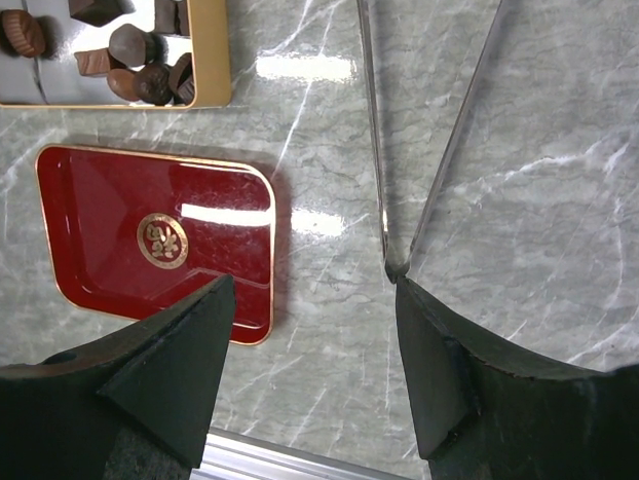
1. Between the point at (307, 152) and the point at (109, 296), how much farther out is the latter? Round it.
10 centimetres
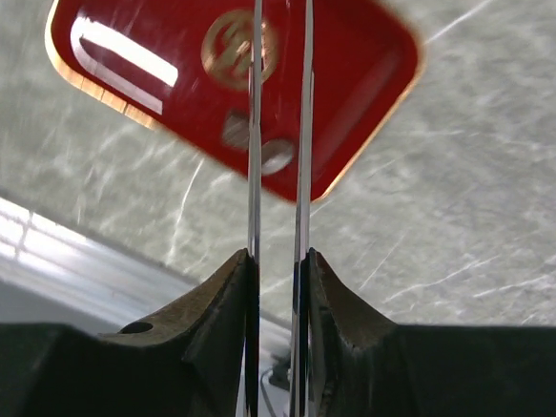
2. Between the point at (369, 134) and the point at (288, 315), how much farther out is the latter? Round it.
12 centimetres
